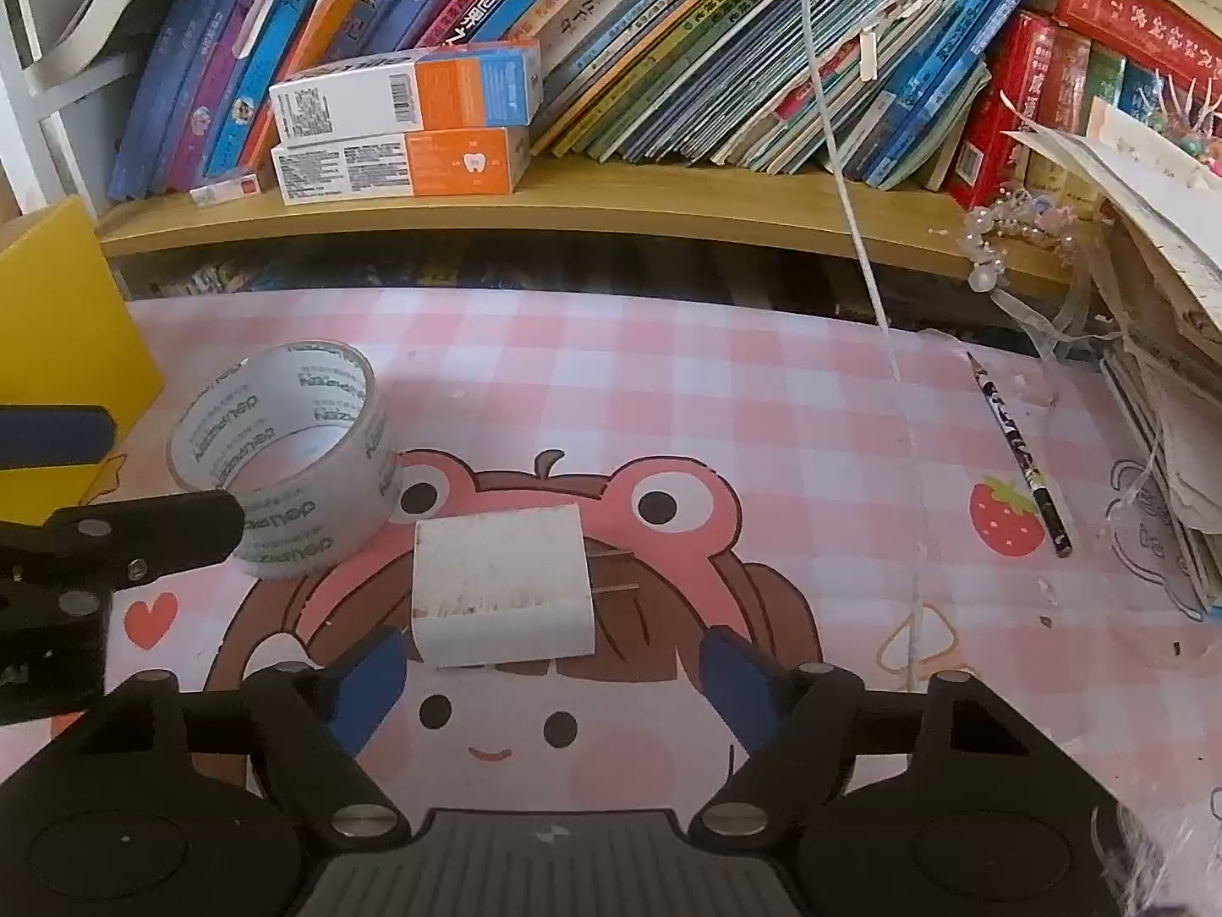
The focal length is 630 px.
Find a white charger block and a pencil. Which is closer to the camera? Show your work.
White charger block: at (502, 584), depth ≈ 17.3 cm
Pencil: at (1022, 453), depth ≈ 22.2 cm
Comparison: 17.3 < 22.2
Closer: white charger block
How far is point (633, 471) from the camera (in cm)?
23.3
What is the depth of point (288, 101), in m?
0.280
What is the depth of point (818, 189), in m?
0.315
